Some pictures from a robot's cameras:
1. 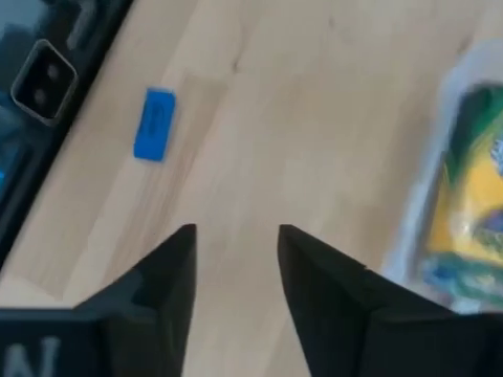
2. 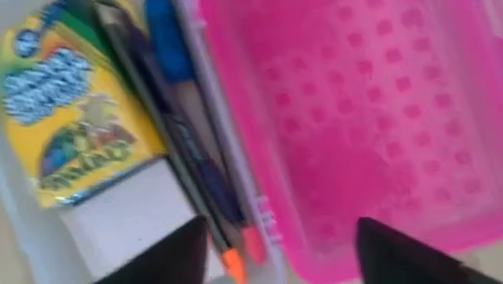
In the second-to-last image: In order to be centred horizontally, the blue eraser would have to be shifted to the right.
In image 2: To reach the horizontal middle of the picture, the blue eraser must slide right.
